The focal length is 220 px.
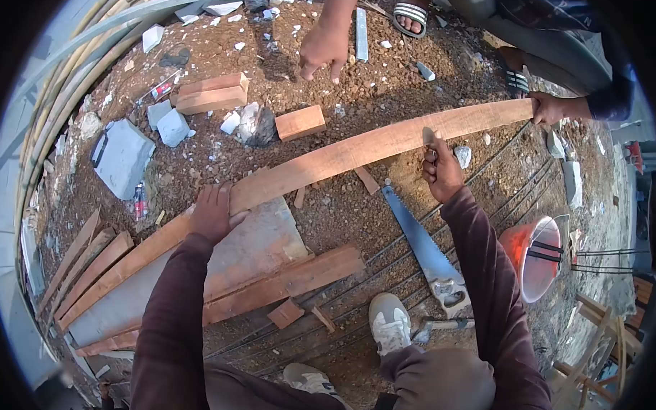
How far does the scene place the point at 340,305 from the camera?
52.8cm

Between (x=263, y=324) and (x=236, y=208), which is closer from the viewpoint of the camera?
(x=236, y=208)

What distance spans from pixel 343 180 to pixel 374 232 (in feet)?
0.490

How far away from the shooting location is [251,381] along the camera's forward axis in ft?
1.039

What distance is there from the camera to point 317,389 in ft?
1.479

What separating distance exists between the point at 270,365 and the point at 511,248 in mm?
785

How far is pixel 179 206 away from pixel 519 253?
3.093ft

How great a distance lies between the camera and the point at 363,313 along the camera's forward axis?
0.526 m

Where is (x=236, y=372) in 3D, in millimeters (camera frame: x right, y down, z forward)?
(-187, 333, 322)

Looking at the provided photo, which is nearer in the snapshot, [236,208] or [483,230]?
[483,230]

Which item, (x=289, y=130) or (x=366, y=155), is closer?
(x=366, y=155)

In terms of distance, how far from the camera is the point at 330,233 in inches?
20.83

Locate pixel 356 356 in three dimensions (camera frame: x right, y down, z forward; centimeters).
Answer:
(8.3, 43.6, 52.7)

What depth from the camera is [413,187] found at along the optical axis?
0.532 meters

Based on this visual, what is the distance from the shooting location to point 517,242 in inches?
16.69

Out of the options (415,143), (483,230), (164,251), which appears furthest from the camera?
(164,251)

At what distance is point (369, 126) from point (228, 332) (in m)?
0.709

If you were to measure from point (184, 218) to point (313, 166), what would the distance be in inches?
12.21

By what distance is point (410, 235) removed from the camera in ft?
1.716

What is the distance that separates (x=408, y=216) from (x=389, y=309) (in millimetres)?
237

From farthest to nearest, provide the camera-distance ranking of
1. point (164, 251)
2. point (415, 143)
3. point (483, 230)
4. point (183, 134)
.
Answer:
point (183, 134) > point (164, 251) > point (415, 143) > point (483, 230)

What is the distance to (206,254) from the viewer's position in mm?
368

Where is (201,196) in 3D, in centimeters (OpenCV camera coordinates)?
(-26.4, -2.1, 40.8)
